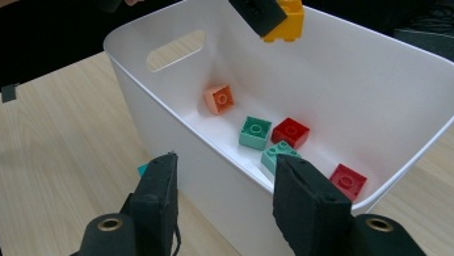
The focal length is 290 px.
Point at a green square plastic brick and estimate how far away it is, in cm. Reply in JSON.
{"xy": [255, 131], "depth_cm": 35.1}
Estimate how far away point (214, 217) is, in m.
0.264
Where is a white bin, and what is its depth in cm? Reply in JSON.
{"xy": [377, 95], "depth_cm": 26.0}
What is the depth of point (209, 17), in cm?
32.9
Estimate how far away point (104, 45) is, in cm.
25.2
